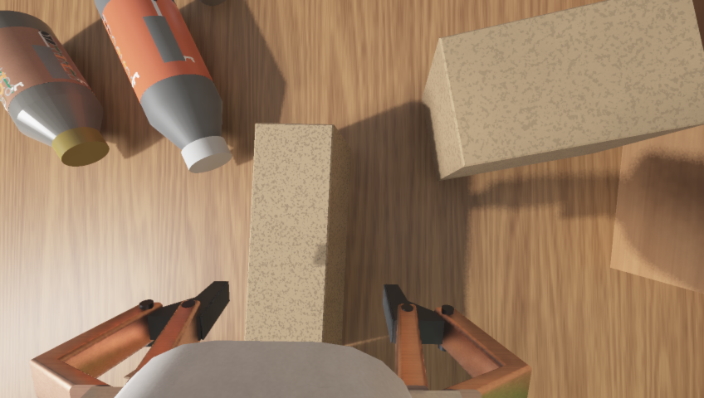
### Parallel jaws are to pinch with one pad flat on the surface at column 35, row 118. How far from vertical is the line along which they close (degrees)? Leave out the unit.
31

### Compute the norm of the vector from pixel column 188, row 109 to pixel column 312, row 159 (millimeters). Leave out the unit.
102

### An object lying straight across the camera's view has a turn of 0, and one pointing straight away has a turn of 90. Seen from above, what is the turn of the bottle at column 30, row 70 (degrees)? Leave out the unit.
54

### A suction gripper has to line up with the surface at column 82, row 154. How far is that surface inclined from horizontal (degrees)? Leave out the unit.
90

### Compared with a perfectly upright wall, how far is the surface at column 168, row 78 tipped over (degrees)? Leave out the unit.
70

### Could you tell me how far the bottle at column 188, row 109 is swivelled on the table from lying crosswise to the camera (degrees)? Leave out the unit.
63

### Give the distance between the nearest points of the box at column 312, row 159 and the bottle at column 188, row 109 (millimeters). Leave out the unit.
39

